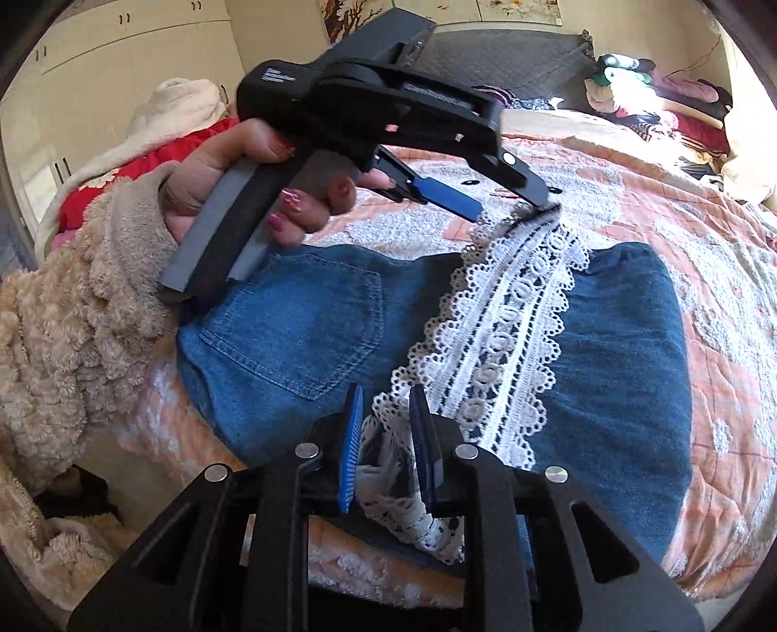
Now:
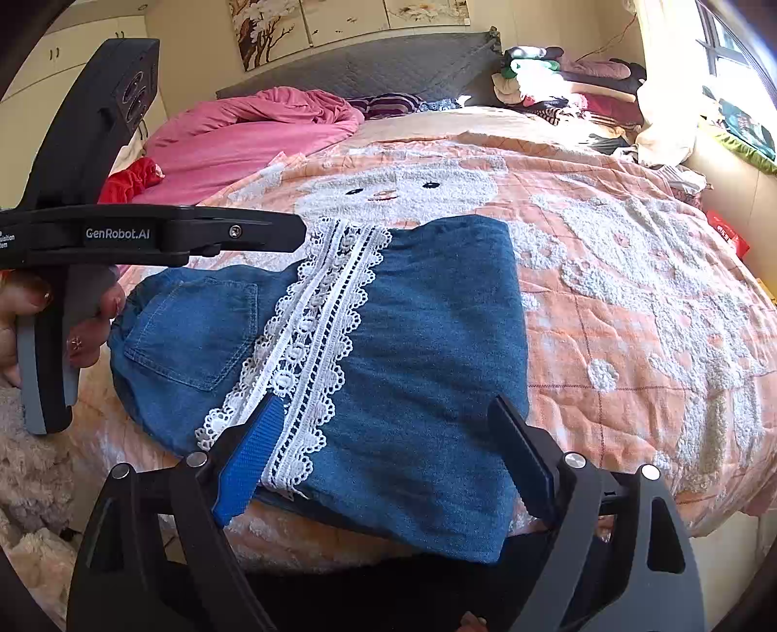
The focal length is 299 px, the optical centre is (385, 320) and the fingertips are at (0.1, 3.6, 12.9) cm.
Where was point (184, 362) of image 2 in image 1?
[277, 357]
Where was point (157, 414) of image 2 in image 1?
[235, 416]
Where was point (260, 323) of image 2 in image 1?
[388, 324]
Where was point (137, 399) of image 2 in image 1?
[210, 392]
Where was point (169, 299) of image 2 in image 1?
[263, 276]
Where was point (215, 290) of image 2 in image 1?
[323, 273]
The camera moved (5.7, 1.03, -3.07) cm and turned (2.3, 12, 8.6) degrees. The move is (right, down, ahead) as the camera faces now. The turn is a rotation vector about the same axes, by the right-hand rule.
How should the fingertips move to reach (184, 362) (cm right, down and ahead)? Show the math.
In image 1: (277, 357)
Lens distortion: too large to triangulate
Depth ≈ 19.2 cm
Right of the camera ≈ -15.7 cm
Down from the camera ≈ 3.3 cm
From the fingertips = (right, down, depth) − fingertips = (-15.7, 3.3, 19.2) − (0.1, 3.6, 12.9) = (-15.8, -0.3, 6.3) cm
Would the fingertips close on that exact spot? no
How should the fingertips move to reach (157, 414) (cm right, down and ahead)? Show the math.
In image 1: (235, 416)
Lens distortion: too large to triangulate
Depth ≈ 15.8 cm
Right of the camera ≈ -16.2 cm
Down from the camera ≈ 6.7 cm
From the fingertips = (right, down, depth) − fingertips = (-16.2, 6.7, 15.8) − (0.1, 3.6, 12.9) = (-16.3, 3.1, 2.9) cm
Would the fingertips close on that exact spot? no
